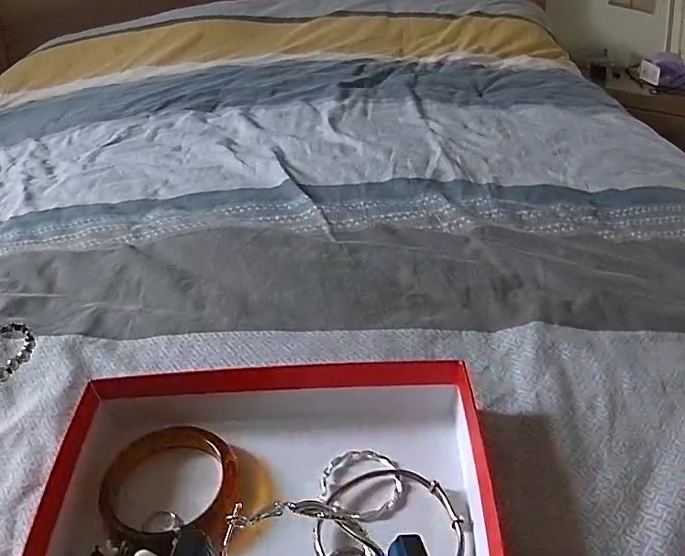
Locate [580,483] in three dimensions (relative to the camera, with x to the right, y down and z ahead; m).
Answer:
(0.123, 0.097, 0.254)

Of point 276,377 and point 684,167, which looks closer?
point 276,377

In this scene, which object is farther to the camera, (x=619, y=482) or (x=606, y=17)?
(x=606, y=17)

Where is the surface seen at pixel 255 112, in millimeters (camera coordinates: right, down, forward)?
(-128, -259, 840)

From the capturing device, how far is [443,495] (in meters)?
0.252

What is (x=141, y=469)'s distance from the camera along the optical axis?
0.915 feet

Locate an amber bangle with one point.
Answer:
(178, 482)

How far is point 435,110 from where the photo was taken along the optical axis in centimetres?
81.9

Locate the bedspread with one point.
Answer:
(380,294)

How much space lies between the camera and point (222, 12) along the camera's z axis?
133.4cm

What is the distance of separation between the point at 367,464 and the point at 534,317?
0.165m

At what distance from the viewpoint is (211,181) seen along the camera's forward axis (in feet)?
2.002

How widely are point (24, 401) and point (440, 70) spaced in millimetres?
968

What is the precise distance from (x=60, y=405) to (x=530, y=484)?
0.925ft

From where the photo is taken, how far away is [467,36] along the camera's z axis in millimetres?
1239

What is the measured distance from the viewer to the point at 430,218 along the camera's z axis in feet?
1.651

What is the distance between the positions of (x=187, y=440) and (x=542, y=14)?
1528mm

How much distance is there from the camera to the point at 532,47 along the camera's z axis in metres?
1.217

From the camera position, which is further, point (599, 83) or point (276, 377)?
point (599, 83)
